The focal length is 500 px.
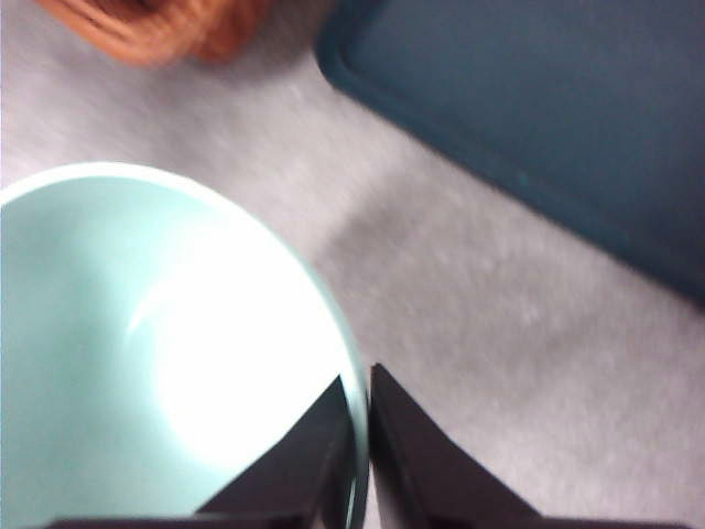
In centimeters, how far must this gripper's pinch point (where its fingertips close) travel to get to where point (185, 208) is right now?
6.4

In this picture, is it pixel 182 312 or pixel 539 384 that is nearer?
pixel 182 312

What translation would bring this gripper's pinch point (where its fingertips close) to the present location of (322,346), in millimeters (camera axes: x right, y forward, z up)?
(-12, 17, 6)

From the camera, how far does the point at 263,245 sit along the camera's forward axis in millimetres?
103

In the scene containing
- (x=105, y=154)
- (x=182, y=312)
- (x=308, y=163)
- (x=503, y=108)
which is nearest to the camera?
(x=182, y=312)

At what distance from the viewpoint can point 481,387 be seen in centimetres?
21.6

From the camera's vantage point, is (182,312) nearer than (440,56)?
Yes

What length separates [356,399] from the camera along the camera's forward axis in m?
0.097

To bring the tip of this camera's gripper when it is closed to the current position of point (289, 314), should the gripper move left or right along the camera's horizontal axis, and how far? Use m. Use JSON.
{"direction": "left", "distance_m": 0.022}

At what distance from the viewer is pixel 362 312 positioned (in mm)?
233

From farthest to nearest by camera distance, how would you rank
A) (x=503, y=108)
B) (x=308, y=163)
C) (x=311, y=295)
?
1. (x=308, y=163)
2. (x=503, y=108)
3. (x=311, y=295)

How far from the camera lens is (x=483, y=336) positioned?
219 millimetres

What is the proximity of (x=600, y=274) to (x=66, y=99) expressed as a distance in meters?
0.307

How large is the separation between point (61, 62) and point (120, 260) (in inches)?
9.02

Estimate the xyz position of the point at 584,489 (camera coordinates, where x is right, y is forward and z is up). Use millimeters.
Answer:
(90, 201, -91)

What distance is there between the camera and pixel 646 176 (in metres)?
0.210

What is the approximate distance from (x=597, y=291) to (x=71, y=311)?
0.196m

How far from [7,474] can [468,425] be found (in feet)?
0.538

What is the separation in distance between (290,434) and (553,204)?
0.169 meters

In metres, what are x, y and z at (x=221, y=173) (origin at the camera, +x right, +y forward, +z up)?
(-0.074, 0.264, 0.047)

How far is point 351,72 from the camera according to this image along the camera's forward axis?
0.252 meters

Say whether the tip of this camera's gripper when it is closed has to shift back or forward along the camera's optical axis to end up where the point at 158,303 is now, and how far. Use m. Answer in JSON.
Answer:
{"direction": "forward", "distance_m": 0.032}

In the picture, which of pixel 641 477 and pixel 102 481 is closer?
pixel 102 481

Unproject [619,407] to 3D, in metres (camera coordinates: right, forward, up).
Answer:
(0.105, 0.202, -0.058)

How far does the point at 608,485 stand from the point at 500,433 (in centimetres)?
4.5

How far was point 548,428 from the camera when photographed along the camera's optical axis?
20.7 cm

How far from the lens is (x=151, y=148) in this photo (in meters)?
0.277
